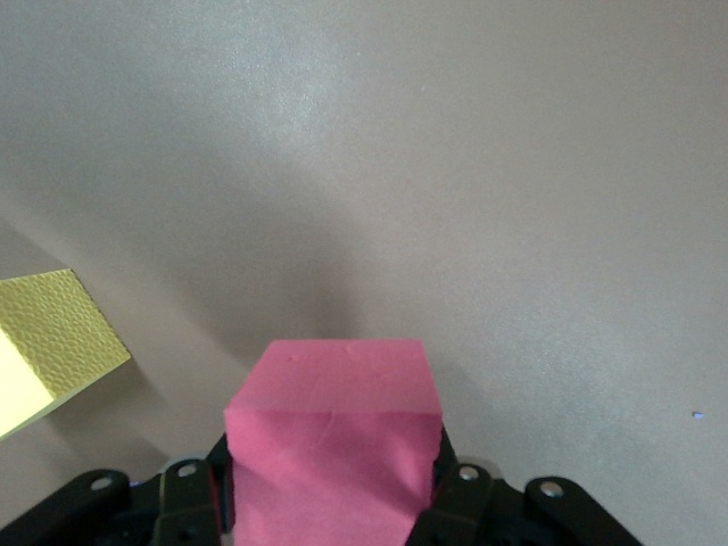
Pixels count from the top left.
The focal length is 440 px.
Prompt: Looking at this photo, is point 570,172 farther from the camera than point 523,505? Write 1 for yes and 0 for no.
Response: 1

Prompt: Range to point 655,230?
Response: Around 0.229 m.

Prompt: is the camera less than 0.5 m away from point 587,296
Write 1 for yes and 0 for no.
Response: 1

Prompt: Depth reading at point 661,174?
Response: That's 0.225 m.

Prompt: In the actual world, point 570,172 is how far from point 661,174?
Response: Straight line: 0.047 m.

Prompt: If I'm looking through this camera, how far away is point 89,303?
Response: Maybe 0.238 m.

